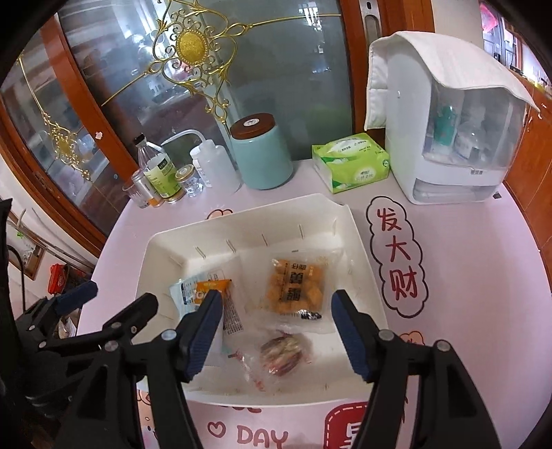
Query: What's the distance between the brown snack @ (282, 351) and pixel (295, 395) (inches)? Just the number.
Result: 2.3
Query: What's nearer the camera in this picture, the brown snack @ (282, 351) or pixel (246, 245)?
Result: brown snack @ (282, 351)
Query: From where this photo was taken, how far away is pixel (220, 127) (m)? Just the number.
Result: 0.442
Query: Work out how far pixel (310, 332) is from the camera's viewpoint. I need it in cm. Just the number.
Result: 23.9
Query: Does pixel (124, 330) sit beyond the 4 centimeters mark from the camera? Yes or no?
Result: Yes
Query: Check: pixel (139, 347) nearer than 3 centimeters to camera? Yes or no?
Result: No
